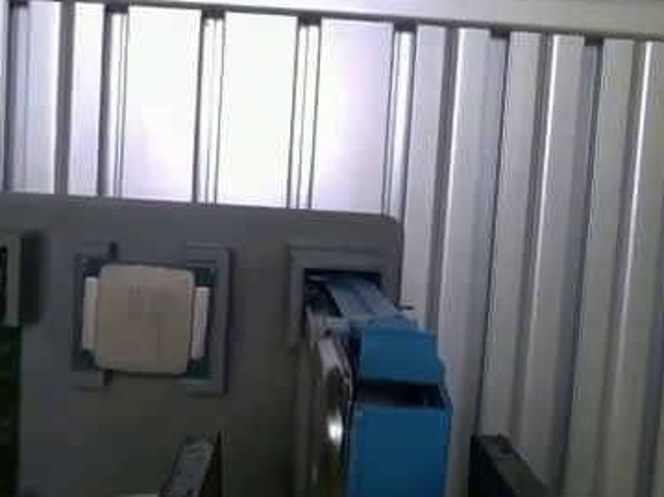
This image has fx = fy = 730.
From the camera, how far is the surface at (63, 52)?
291 mm
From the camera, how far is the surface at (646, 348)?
321 mm
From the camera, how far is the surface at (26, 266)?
273 mm
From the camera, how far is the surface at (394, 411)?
151 mm
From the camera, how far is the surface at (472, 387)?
316 mm
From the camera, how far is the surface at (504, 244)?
312 mm
